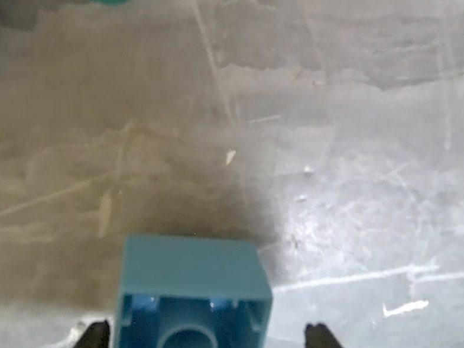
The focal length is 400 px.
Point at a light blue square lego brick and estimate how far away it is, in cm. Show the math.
Position in the image: (195, 293)
Edges: (116, 324), (264, 335)
Span in pixels = √((264 − 116)² + (335 − 324)²) = 148 px
Actual span ≈ 3.1 cm
Distance from the camera = focal length × actual span ÷ span in pixels = 400 × 3.1 ÷ 148 = 8.4 cm
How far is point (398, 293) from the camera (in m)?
0.114
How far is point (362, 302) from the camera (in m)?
0.113
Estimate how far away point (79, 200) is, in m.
0.095
